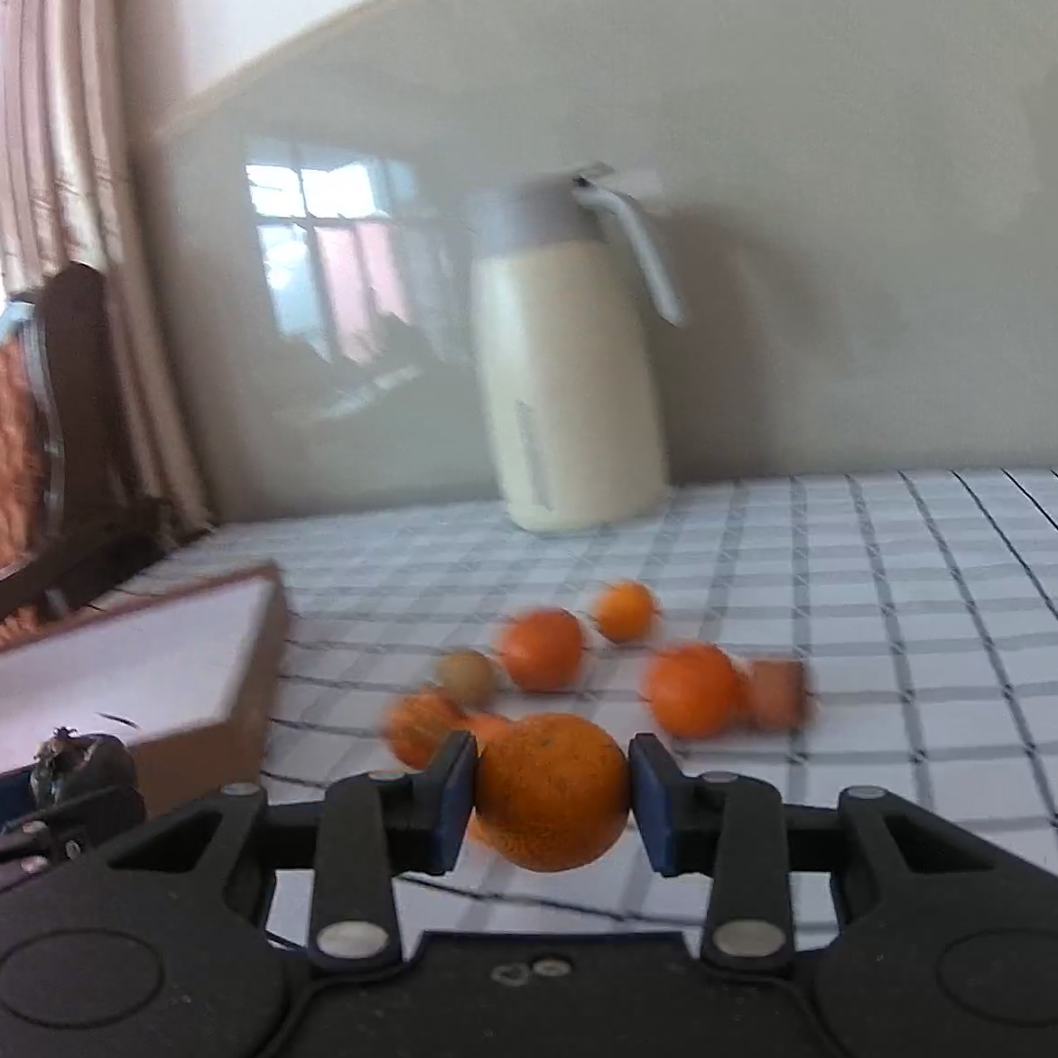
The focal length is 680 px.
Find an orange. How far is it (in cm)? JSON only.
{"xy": [552, 784], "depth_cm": 12.0}
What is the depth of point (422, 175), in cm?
56.2
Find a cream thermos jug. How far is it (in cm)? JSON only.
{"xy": [571, 413], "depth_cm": 47.3}
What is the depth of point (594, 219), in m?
0.44
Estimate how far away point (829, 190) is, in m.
0.46
